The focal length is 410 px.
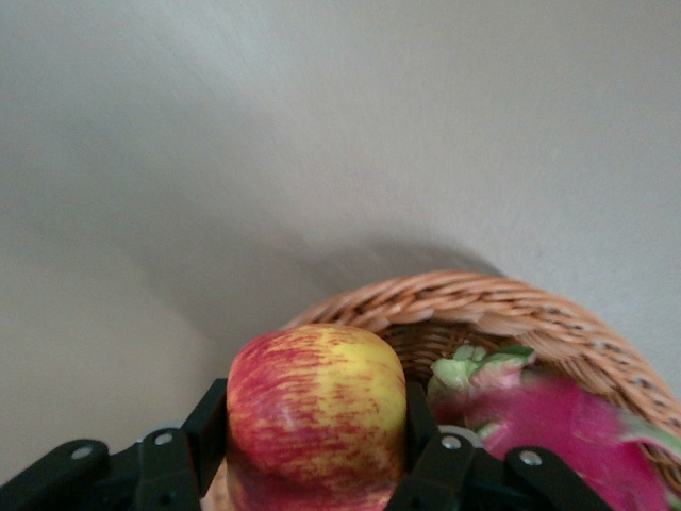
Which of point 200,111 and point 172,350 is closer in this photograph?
point 200,111

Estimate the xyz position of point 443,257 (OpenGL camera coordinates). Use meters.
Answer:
(0.060, 0.002, -0.248)

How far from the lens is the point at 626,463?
16.1 cm

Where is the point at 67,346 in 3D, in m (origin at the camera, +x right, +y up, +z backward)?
(-0.183, -0.057, -0.271)

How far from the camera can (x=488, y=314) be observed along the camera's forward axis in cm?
19.1

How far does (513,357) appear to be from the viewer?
17.3 cm

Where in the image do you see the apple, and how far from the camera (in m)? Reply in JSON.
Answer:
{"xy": [316, 415], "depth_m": 0.116}

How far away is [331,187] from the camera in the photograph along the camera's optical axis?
0.812ft

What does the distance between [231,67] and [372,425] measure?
21.7 centimetres

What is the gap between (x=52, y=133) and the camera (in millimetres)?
254

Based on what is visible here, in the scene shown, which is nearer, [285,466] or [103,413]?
[285,466]

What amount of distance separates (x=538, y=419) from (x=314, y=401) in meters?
0.098

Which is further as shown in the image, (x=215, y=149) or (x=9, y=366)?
(x=9, y=366)

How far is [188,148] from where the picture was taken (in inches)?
9.83

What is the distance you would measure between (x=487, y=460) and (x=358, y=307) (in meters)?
0.086

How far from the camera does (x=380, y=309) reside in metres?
0.181

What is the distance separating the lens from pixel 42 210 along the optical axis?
0.260 meters
